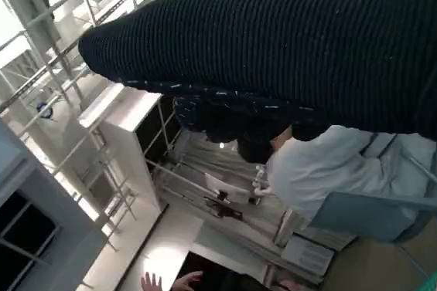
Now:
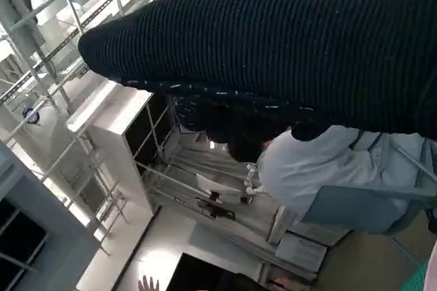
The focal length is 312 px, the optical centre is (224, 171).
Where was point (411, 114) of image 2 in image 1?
on the gripper
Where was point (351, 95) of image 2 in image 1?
on the gripper
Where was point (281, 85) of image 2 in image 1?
on the gripper
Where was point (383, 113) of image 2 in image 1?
on the gripper
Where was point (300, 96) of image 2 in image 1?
on the gripper
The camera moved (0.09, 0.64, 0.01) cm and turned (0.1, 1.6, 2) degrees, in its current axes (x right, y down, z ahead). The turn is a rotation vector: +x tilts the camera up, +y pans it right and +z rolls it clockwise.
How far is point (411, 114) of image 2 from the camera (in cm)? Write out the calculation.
In image 1: it moves with the camera, so can't triangulate
Estimated depth ≈ 5.9 cm
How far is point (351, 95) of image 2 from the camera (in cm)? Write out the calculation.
In image 1: it moves with the camera, so can't triangulate
Estimated depth ≈ 6.1 cm
